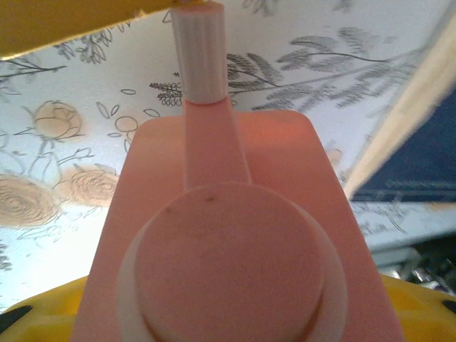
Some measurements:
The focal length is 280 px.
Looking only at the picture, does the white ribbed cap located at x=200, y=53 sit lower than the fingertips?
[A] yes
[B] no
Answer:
[B]
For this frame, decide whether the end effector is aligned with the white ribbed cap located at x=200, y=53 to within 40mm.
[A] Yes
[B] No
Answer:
[B]
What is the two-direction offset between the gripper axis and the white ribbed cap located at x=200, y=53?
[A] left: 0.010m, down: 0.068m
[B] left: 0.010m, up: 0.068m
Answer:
[B]
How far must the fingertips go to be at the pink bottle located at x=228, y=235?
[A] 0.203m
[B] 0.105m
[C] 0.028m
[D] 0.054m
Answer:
[D]
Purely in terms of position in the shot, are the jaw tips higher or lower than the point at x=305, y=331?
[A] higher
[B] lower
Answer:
[A]
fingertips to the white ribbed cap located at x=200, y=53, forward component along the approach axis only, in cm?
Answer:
0.9cm.
